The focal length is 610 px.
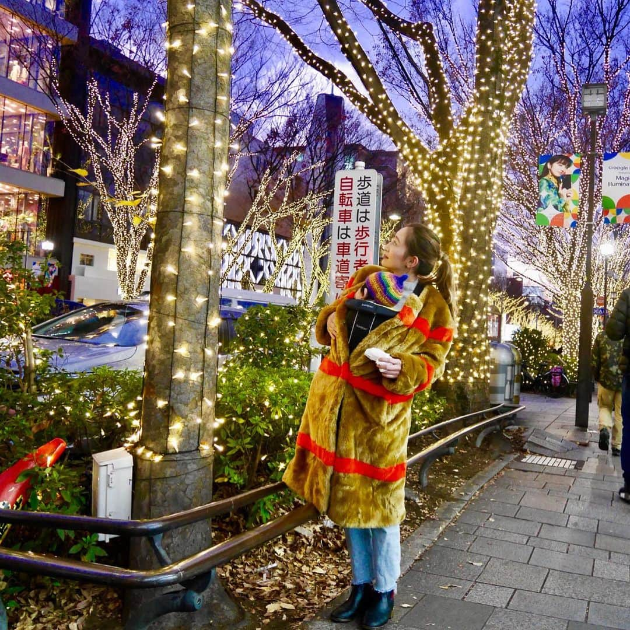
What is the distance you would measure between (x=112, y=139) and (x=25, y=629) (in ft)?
83.0

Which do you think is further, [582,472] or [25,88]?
[25,88]

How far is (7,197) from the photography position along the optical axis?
2603 centimetres

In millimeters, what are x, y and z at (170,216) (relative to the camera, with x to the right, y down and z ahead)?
(-721, -492, 3031)

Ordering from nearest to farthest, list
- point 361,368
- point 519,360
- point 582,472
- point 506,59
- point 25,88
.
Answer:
point 361,368, point 582,472, point 506,59, point 519,360, point 25,88

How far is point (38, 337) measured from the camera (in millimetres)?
6832

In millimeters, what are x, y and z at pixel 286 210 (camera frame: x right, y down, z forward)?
(-1044, -3843, 22484)

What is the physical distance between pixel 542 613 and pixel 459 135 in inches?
288

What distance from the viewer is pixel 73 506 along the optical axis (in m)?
3.12

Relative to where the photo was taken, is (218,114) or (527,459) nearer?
(218,114)

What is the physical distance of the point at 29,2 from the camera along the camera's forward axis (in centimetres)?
2147

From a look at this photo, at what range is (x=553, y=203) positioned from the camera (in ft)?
40.8

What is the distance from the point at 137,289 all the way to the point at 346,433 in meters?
18.1

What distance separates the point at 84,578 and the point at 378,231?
575 cm

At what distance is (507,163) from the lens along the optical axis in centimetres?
2041

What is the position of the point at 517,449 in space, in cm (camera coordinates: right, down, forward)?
(284, 189, 857)

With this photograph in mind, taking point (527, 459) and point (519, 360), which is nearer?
point (527, 459)

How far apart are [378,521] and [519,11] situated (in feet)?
29.1

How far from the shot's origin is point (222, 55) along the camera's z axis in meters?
3.14

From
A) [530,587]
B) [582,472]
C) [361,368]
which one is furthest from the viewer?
[582,472]

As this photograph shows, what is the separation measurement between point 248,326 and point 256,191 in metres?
20.8

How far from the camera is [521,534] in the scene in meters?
4.81

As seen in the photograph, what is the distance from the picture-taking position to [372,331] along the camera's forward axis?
2785mm
